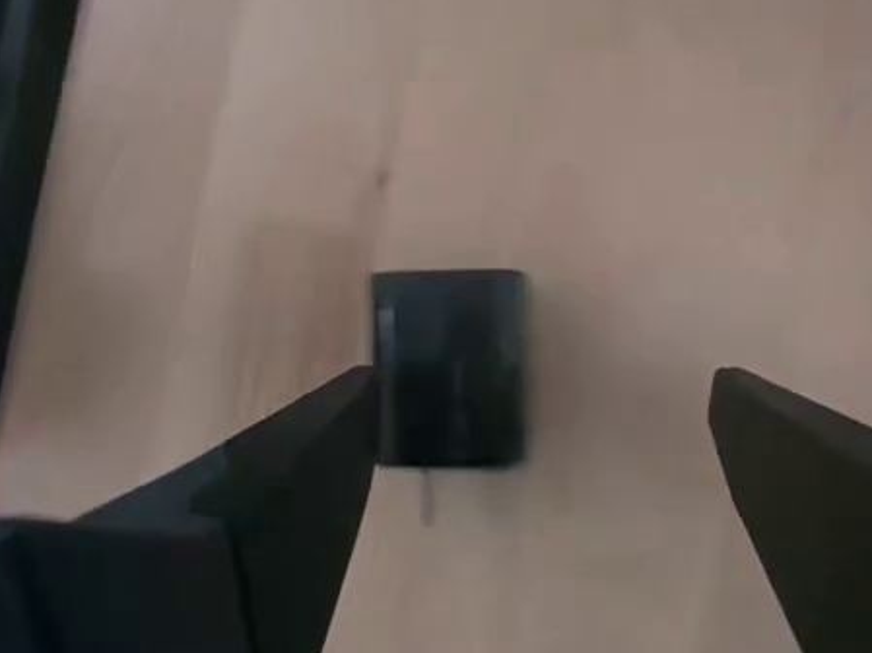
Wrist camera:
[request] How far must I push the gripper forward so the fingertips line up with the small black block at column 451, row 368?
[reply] 9 mm
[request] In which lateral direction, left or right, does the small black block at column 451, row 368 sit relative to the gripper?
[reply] left
